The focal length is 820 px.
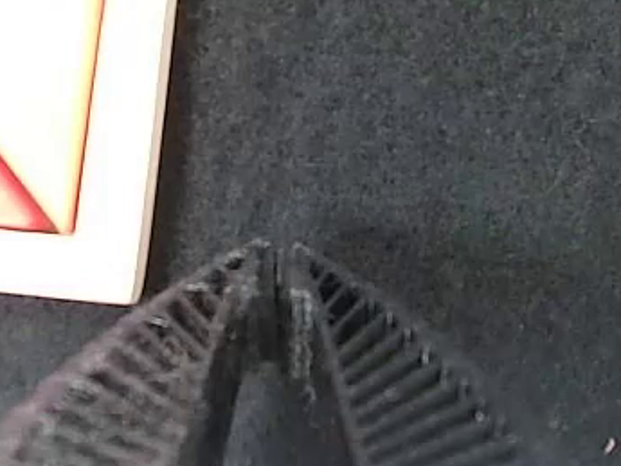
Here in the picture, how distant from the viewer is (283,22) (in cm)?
13.6

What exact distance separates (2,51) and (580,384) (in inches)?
4.33

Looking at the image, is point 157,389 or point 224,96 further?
point 224,96

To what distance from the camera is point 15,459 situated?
9.1cm

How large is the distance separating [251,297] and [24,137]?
0.158 feet

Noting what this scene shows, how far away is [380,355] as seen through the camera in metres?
0.106

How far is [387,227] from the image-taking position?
0.137 metres

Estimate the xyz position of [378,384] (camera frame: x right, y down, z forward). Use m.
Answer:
(0.008, 0.018, 0.101)

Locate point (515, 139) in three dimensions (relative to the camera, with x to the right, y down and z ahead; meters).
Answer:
(0.035, -0.016, 0.137)

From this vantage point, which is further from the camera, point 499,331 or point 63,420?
point 499,331

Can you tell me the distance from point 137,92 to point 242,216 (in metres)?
0.027

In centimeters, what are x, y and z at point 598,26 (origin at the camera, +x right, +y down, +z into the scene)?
(5.0, -3.6, 13.7)

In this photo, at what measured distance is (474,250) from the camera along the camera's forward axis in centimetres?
13.8

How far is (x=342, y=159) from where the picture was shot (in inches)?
5.39

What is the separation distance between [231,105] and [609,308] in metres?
0.072

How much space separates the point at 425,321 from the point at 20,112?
75 millimetres

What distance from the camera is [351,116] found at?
0.449 feet

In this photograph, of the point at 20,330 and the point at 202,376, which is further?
the point at 20,330

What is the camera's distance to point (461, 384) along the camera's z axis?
0.100 metres

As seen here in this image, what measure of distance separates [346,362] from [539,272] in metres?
0.048

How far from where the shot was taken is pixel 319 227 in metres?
0.137
